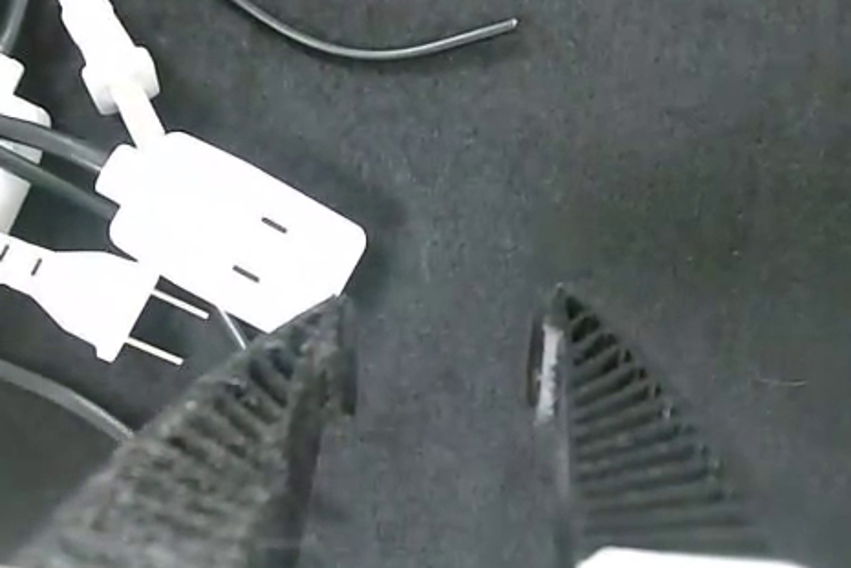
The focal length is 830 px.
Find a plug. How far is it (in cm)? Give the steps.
Position in the image: (96, 294)
Edges: (59, 326), (108, 253)
Apparent size = sqrt((108 - 59)^2 + (326 - 253)^2) = 88 px
True size: about 1.9 cm
Distance from the camera = focal length * true size / apparent size = 830 * 1.9 / 88 = 17.9 cm
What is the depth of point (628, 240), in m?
0.20
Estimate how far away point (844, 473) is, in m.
0.20
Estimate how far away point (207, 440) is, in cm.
10.2
